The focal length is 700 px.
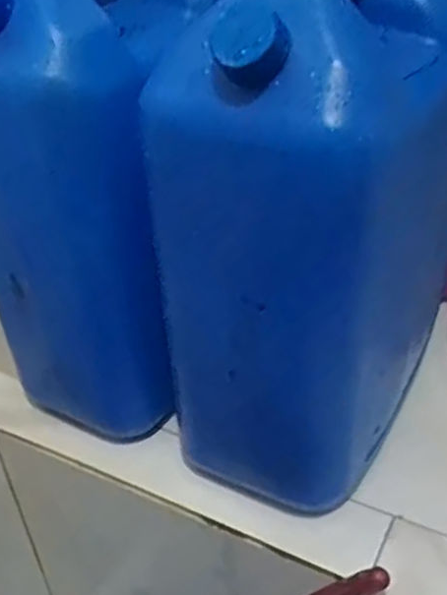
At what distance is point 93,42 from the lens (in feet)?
1.535

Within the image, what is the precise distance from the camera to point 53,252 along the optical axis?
0.546 m

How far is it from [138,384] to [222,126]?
0.301m

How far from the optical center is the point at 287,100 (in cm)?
39.2

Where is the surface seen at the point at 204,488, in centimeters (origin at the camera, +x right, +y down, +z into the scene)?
(-1.9, 18.6, 66.7)

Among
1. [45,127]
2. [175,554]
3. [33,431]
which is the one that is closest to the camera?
[45,127]

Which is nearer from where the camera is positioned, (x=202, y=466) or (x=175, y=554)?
(x=202, y=466)

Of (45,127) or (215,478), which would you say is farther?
(215,478)

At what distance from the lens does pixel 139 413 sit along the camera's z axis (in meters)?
0.669

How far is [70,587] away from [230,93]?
0.748m

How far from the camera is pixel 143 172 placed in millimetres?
467

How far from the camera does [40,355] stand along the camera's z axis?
63.4 cm

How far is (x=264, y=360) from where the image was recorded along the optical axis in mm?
505

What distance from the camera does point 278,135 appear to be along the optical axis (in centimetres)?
40.2

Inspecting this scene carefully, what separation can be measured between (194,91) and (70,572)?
0.731 metres

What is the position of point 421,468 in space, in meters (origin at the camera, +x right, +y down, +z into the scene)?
(0.205, 0.178, 0.722)

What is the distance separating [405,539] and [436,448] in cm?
15.2

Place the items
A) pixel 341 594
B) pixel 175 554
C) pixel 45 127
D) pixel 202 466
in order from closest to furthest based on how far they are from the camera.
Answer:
1. pixel 45 127
2. pixel 341 594
3. pixel 202 466
4. pixel 175 554

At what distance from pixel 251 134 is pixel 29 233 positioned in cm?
21.8

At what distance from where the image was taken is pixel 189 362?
0.540 m

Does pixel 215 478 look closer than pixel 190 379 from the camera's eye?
No

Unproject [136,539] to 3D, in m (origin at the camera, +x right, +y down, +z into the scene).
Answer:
(-0.119, 0.330, 0.928)
